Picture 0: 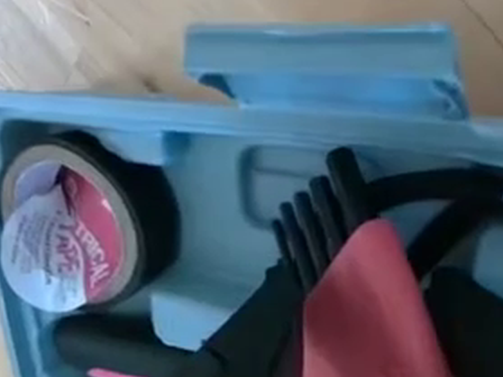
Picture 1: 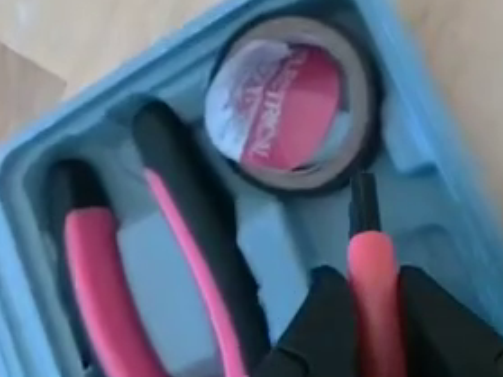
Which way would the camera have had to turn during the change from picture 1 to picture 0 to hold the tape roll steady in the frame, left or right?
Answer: left
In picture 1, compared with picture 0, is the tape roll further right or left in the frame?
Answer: right
